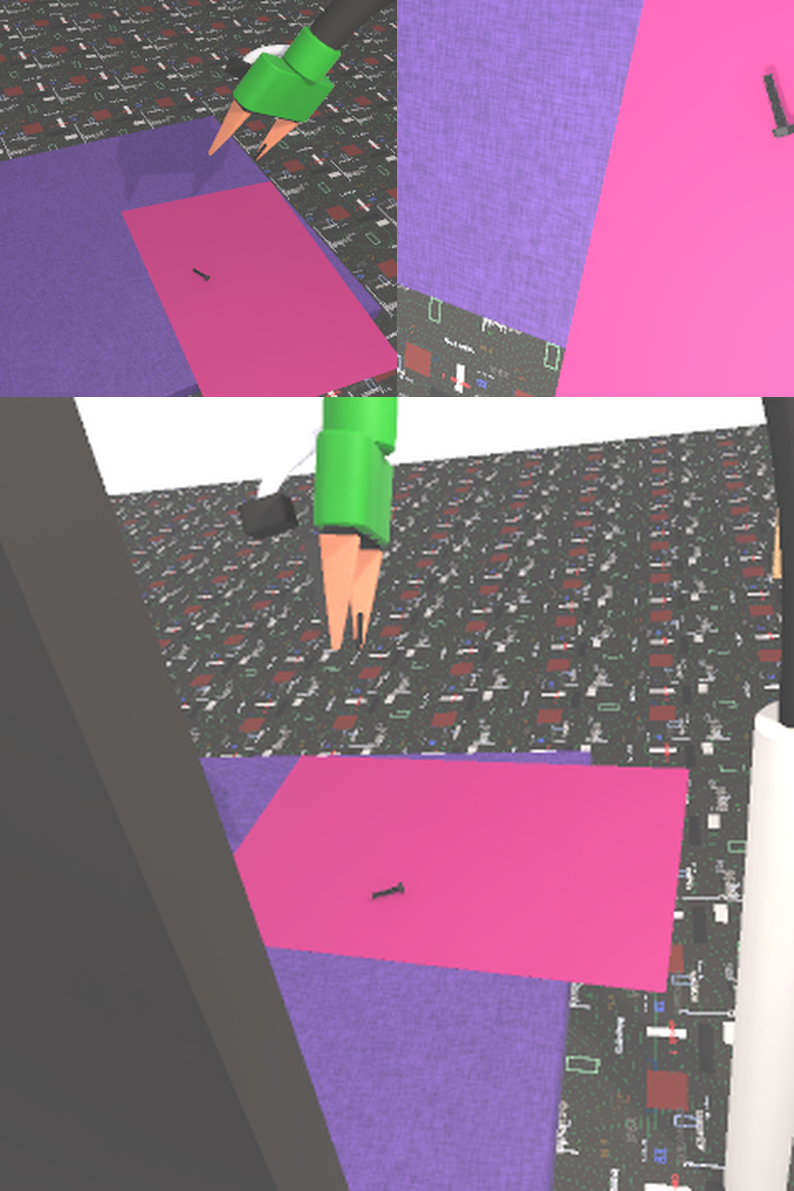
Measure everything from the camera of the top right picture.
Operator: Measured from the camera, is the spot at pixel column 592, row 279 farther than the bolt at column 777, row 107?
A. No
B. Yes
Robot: B.
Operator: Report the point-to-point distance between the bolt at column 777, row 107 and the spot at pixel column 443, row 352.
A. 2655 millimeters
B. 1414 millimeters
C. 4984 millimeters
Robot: B.
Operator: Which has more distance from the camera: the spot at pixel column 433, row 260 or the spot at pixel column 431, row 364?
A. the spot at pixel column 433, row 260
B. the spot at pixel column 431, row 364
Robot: B.
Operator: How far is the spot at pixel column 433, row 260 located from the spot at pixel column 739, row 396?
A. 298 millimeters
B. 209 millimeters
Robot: B.
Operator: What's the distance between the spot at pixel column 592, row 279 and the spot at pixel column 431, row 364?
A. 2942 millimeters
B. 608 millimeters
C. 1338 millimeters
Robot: C.
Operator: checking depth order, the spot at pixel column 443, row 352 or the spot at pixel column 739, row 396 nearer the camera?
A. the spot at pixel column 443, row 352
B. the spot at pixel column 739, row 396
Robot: B.
